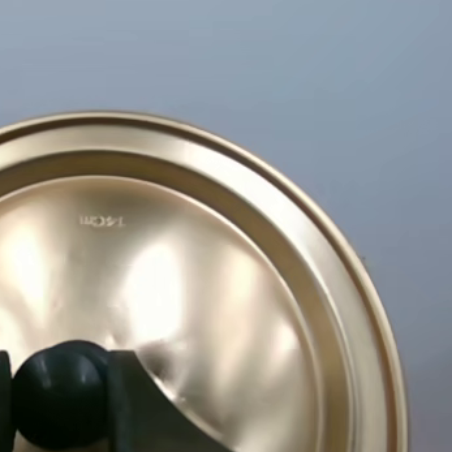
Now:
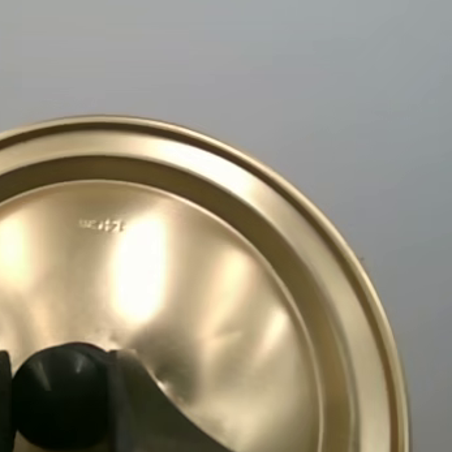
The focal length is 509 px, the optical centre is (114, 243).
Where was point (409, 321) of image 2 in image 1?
[404, 188]
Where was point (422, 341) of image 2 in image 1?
[414, 213]
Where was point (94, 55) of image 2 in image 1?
out of view
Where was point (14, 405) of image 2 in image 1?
on the gripper
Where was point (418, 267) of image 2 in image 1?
[424, 123]
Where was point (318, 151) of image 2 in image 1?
out of view
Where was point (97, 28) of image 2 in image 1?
out of view
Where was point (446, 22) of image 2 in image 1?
out of view
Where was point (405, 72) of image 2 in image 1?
out of view
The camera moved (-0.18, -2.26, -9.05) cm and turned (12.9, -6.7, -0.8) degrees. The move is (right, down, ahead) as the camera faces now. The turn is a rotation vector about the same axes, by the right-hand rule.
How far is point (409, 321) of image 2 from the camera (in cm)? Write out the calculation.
Match in image 1: (404, 188)
Lens distortion: small
With the camera's turn undone = (404, 188) rotated by (-12.9, 6.7, 0.8) degrees = (490, 308)
Shift in x = 490 - 409 = 81 px
Pixels from centre = 490 - 114 = 376 px
Depth = (focal length * move right - pixels from centre * move ahead) / shift = (509 * (-0.18) - 376 * (-9.05)) / 81 = (-91.62 - (-3402.8)) / 81 = 3311.18 / 81 = 40.9 cm
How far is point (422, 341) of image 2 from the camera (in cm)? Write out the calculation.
Match in image 1: (414, 213)
Lens distortion: small
With the camera's turn undone = (414, 213) rotated by (-12.9, 6.7, 0.8) degrees = (505, 336)
Shift in x = 505 - 422 = 83 px
Pixels from centre = 505 - 114 = 391 px
Depth = (focal length * move right - pixels from centre * move ahead) / shift = (509 * (-0.18) - 391 * (-9.05)) / 83 = (-91.62 - (-3538.55)) / 83 = 3446.93 / 83 = 41.5 cm
